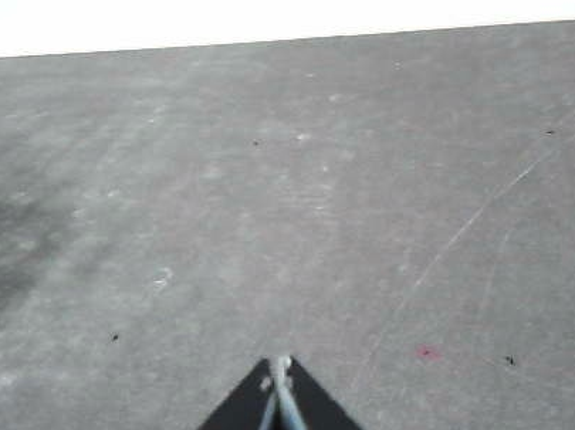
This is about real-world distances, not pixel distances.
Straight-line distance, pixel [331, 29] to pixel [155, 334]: 52.8 centimetres.
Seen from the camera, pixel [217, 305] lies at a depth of 34.5 centimetres.
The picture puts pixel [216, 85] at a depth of 65.1 centimetres.
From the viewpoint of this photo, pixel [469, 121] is 51.2 centimetres away.
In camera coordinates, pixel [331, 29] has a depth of 76.1 centimetres.
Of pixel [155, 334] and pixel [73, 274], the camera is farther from pixel [73, 274].
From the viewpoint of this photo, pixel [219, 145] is 52.6 centimetres away.
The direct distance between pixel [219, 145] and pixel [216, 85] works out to 14.6 centimetres.
